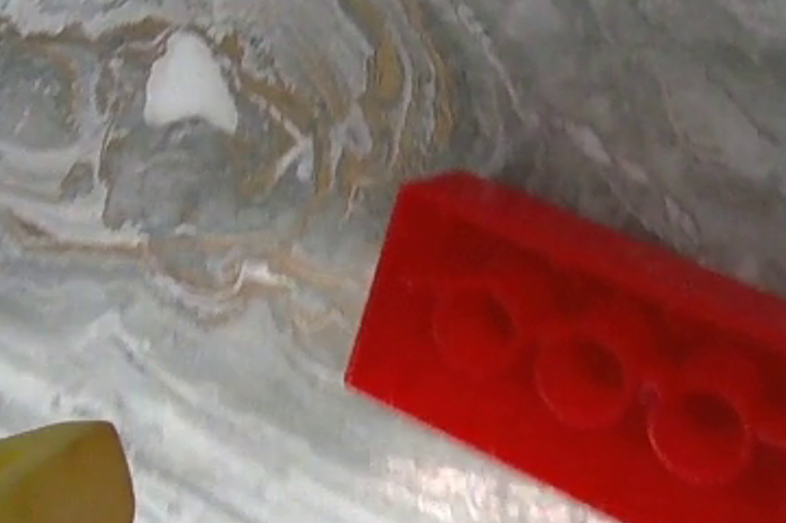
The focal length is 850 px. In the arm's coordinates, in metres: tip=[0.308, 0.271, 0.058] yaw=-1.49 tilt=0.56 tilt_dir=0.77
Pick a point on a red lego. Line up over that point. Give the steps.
Red lego: pixel (606, 375)
Where the gripper would land: (582, 408)
Gap right in the picture ≈ 0.003 m
Gap up in the picture ≈ 0.004 m
Picture right, in the arm's axes = (cos(yaw), sin(yaw)) = (cos(-1.49), sin(-1.49)) = (0.081, -0.997)
Picture up, in the arm's axes = (-sin(yaw), cos(yaw)) = (0.997, 0.081)
Move = gap right · picture right + gap up · picture up = 0.003 · (0.081, -0.997) + 0.004 · (0.997, 0.081) = (0.004, -0.003) m
Goal = tip + move = (0.308, 0.271) + (0.004, -0.003) = (0.312, 0.268) m
Distance to move = √(0.004² + (-0.003)²) = 0.005 m
Lined up before the move (within 0.02 m)? 0.005 < 0.02, so yes
